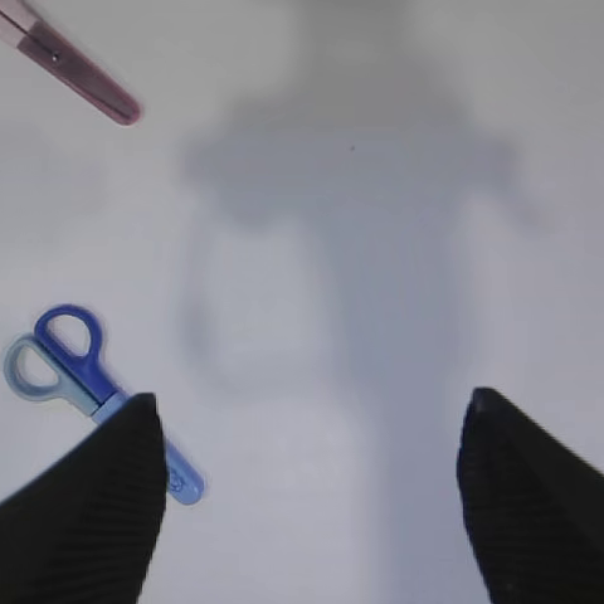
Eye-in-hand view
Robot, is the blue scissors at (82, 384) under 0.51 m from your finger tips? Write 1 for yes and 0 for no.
1

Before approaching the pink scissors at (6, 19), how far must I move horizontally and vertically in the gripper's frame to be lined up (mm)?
To line the gripper up with the pink scissors at (6, 19) in its own frame, it should move 151 mm to the left and 62 mm up.

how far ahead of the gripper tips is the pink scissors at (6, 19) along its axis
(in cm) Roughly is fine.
Roughly 25 cm ahead of the tips.

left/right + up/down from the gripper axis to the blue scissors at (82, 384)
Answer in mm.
The in-plane displacement from the gripper axis to the blue scissors at (82, 384) amounts to 113 mm to the left and 106 mm down.

